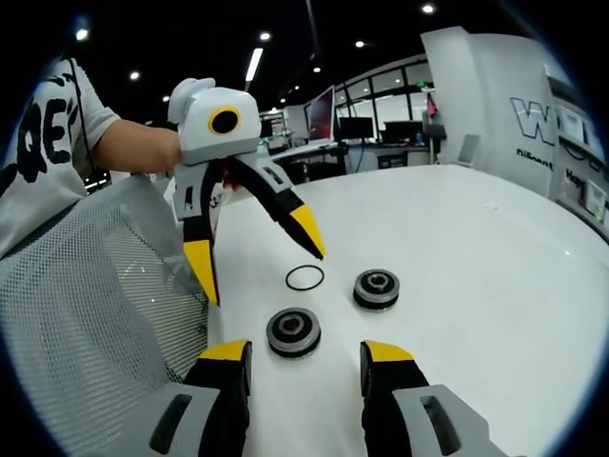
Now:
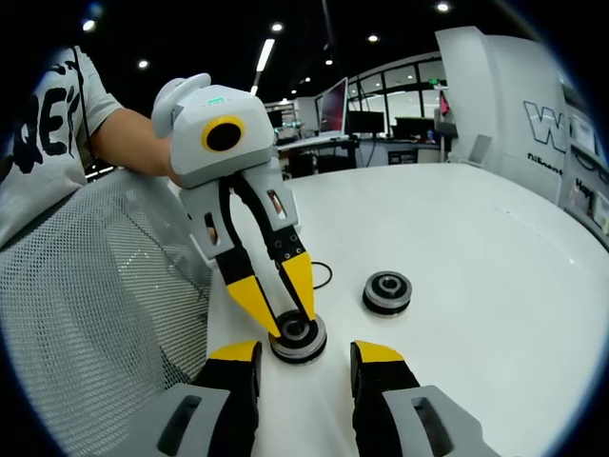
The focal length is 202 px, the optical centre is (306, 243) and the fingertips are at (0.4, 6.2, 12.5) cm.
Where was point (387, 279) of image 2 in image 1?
[375, 276]
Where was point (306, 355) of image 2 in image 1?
[301, 348]
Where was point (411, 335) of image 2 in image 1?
[403, 330]
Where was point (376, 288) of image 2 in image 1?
[365, 285]
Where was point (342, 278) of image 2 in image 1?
[333, 277]
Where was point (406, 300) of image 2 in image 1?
[395, 294]
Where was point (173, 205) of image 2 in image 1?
[171, 217]
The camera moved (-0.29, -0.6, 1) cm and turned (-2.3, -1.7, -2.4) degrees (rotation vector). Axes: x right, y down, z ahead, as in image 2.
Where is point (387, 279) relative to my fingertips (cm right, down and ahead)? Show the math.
In image 1: (375, 276)
Lens distortion: small
Corrected for the turn = (375, 276) rotated by (2.3, 1.7, 2.4) degrees = (380, 271)
Shift in y = 271 - 279 = -8 px, too small to triangulate
Depth by eye ≈ 16.2 cm
Right of the camera ≈ 7.0 cm
Down from the camera ≈ 3.1 cm
From the fingertips = (right, down, depth) - fingertips = (7.0, 3.1, 16.2) - (0.4, 6.2, 12.5) = (6.6, -3.1, 3.7) cm
Between the fingers? no
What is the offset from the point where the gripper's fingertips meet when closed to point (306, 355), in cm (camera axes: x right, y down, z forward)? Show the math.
In image 1: (301, 348)
Lens distortion: too large to triangulate
Depth by eye ≈ 11.9 cm
Right of the camera ≈ 0.0 cm
Down from the camera ≈ 7.4 cm
From the fingertips = (right, down, depth) - fingertips = (0.0, 7.4, 11.9) - (0.4, 6.2, 12.5) = (-0.4, 1.2, -0.6) cm
Between the fingers? maybe
